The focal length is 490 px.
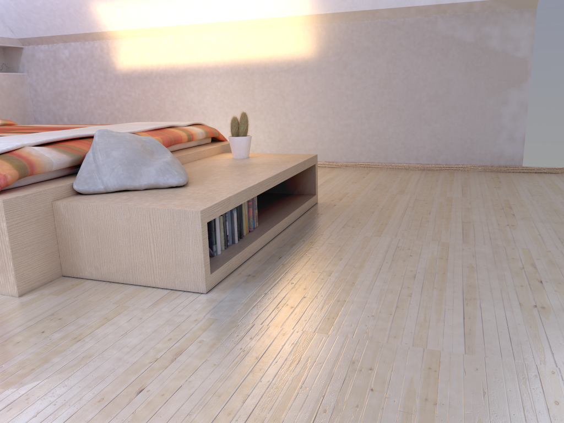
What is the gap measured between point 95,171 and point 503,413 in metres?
1.68

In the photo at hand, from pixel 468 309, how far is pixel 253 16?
3.49 metres

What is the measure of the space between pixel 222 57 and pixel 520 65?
100 inches

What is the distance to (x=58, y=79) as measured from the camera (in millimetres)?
5242

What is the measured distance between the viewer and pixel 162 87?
4.84 m

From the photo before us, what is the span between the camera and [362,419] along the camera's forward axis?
1056mm

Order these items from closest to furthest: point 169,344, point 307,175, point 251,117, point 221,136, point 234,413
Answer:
1. point 234,413
2. point 169,344
3. point 307,175
4. point 221,136
5. point 251,117

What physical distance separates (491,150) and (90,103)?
13.1 ft

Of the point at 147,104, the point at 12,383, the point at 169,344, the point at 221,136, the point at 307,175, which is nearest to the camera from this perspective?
the point at 12,383

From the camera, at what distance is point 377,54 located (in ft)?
13.4

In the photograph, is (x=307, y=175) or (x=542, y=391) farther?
(x=307, y=175)

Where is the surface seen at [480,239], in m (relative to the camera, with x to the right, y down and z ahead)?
(0.92, 0.13, 2.26)

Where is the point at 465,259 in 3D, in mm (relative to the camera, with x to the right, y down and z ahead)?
(757, 196, 2013)

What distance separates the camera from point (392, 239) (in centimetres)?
230

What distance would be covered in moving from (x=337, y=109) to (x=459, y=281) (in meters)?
2.78

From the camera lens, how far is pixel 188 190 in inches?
79.6

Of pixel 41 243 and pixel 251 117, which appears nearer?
pixel 41 243

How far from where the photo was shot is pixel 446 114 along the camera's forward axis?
4.03m

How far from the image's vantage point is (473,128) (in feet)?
13.1

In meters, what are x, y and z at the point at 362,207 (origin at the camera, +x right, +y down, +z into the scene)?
(0.48, -0.02, 2.92)

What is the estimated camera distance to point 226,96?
464cm

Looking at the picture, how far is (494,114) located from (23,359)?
3.71 metres

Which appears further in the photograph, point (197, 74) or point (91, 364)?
point (197, 74)
